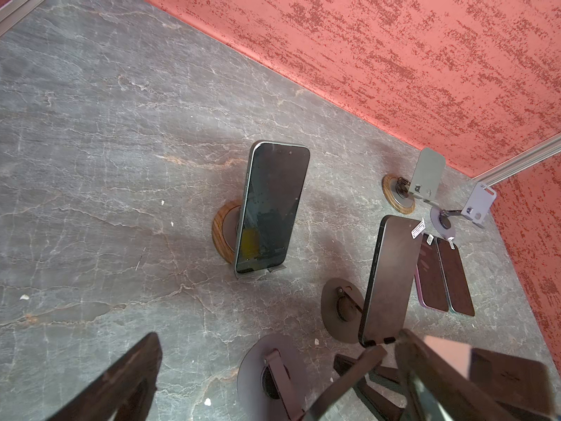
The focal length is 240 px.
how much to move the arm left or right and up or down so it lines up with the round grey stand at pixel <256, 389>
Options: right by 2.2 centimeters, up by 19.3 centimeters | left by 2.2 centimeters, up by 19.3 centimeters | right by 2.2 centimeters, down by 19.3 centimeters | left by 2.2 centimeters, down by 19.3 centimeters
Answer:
left by 2.2 centimeters, down by 19.3 centimeters
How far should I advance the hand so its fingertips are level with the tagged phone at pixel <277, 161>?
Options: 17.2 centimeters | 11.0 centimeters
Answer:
17.2 centimeters
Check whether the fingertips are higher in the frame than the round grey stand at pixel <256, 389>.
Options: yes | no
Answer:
yes
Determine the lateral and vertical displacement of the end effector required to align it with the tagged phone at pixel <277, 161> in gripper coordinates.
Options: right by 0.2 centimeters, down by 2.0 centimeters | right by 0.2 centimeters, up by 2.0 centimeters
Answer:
right by 0.2 centimeters, up by 2.0 centimeters
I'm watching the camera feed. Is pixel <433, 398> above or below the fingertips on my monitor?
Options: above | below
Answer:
below
